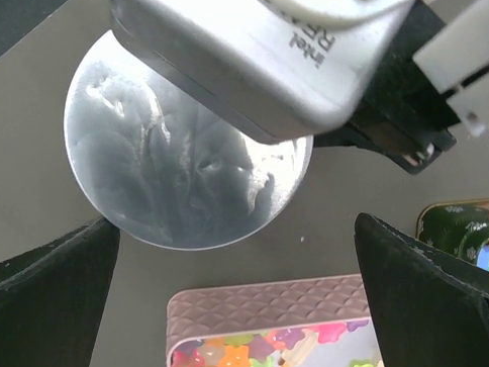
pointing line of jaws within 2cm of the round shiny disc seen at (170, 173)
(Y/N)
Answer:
N
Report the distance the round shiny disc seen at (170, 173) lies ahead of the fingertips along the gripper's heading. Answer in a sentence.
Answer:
The forward distance from the fingertips along the approach axis to the round shiny disc seen at (170, 173) is 0.6cm.
